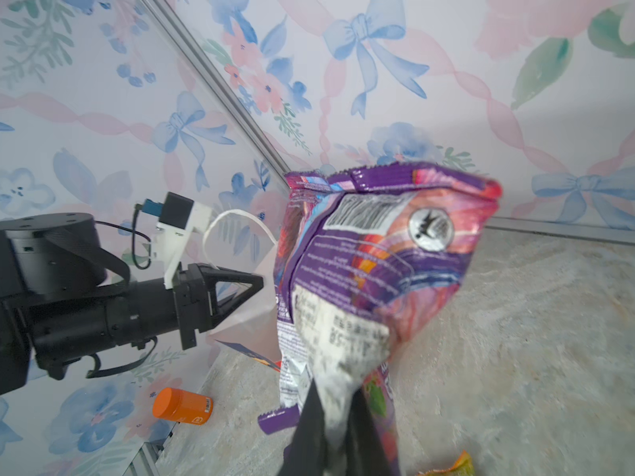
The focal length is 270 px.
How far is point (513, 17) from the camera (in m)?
0.311
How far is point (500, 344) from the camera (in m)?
0.414
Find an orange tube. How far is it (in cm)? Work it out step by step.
Pixel: (179, 405)
Edge pixels: (154, 400), (211, 412)
Size in the image = √((211 − 154)² + (412 − 400)²) = 58 px
Physical size ≈ 11.7 cm
Distance = focal length × physical size ÷ size in the image = 270 × 11.7 ÷ 58 = 54.5 cm
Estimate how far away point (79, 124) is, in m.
0.484
